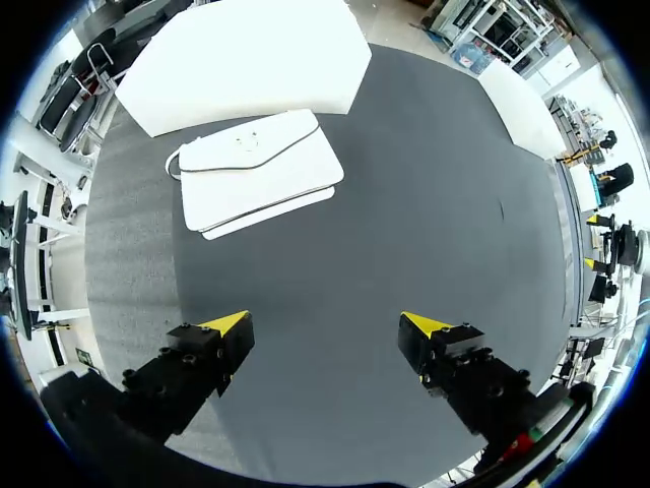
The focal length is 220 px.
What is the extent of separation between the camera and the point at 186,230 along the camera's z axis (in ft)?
0.887

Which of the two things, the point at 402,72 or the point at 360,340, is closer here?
the point at 360,340

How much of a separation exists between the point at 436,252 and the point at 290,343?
270 millimetres

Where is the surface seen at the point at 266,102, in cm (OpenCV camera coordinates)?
(-9.1, -22.0, 27.8)

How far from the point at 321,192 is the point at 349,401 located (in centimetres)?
32.7

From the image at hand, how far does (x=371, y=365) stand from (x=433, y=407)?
19.8 centimetres

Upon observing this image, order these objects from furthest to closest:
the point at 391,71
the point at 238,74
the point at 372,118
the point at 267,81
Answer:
the point at 391,71
the point at 372,118
the point at 267,81
the point at 238,74

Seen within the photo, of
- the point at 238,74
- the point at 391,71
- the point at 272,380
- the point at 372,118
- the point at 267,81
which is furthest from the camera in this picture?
the point at 391,71

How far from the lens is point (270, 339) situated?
27.1 cm

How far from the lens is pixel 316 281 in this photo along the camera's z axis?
0.956 ft

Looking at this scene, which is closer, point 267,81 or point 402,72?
point 267,81

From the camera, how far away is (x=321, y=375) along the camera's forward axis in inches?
10.77

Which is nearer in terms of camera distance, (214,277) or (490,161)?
(214,277)

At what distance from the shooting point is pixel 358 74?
0.235m

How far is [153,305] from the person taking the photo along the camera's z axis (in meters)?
0.245

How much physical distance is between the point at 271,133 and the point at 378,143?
0.623ft

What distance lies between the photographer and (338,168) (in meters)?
0.251

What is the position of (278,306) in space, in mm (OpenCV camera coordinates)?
(-62, 88, 279)

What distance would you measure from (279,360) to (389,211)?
0.276 m

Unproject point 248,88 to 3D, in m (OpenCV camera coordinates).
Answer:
(-0.111, -0.222, 0.240)

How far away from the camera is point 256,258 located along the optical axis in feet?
0.928

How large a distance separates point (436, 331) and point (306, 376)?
25.7cm

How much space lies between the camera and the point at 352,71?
9.01 inches
